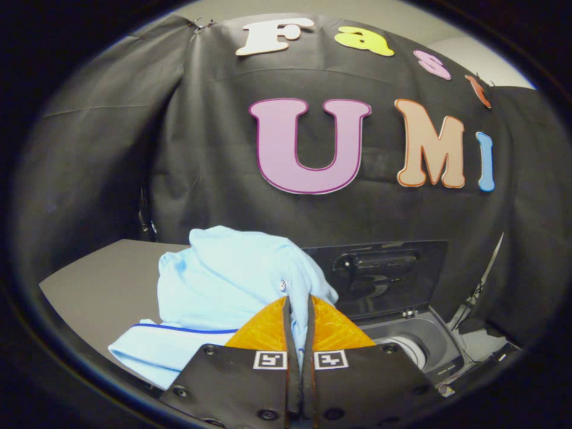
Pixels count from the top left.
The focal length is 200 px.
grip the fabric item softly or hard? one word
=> Softly
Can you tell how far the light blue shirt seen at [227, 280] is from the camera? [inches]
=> 6.4in
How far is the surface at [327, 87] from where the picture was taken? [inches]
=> 16.7in
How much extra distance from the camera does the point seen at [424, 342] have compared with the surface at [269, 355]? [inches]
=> 9.0in
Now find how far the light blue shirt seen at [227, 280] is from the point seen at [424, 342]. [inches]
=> 20.1in
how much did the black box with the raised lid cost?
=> Can't tell the price of the box from a photo.
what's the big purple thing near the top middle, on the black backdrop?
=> It's a large letter U.
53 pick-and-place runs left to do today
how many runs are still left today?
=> There are 53 pick-and-place runs left today.
